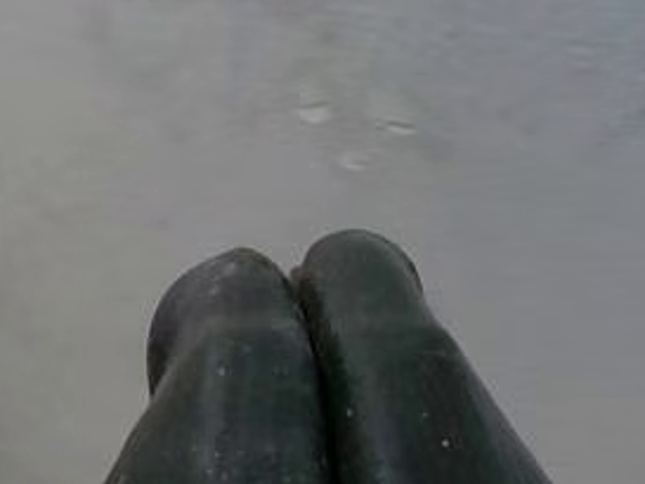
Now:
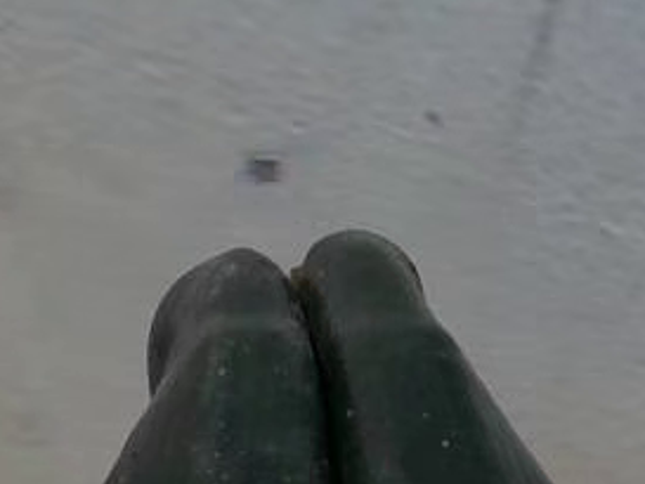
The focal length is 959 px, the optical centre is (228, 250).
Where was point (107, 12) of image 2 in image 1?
[549, 18]
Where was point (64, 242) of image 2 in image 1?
[483, 174]
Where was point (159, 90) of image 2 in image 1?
[585, 64]
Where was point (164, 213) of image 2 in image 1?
[577, 144]
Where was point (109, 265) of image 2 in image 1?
[523, 186]
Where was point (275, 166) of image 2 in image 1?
out of view
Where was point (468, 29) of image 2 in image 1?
out of view
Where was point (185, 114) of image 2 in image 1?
[605, 78]
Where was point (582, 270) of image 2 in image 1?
out of view
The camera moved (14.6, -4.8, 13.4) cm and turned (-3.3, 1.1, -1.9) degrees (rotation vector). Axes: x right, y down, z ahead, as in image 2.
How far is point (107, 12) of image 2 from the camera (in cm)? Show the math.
Same point in image 1: (549, 18)
Lens distortion: small
With the camera's turn undone = (549, 18) rotated by (3.3, -1.1, 1.9) degrees = (542, -29)
Parallax in x = 542 − 107 = 435 px
Pixels from centre = 542 − 228 = 314 px
Depth = (focal length × move right − pixels from centre × move ahead) ÷ parallax = (959 × 14.6 − 314 × 13.4) ÷ 435 = (14001.4 − 4207.6) ÷ 435 = 9793.8 ÷ 435 = 22.5 cm
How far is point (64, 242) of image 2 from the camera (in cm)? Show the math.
Same point in image 1: (483, 174)
Lens distortion: small
With the camera's turn undone = (483, 174) rotated by (3.3, -1.1, 1.9) degrees = (468, 127)
Parallax in x = 468 − 64 = 404 px
Pixels from centre = 468 − 228 = 240 px
Depth = (focal length × move right − pixels from centre × move ahead) ÷ parallax = (959 × 14.6 − 240 × 13.4) ÷ 404 = (14001.4 − 3216) ÷ 404 = 10785.4 ÷ 404 = 26.7 cm
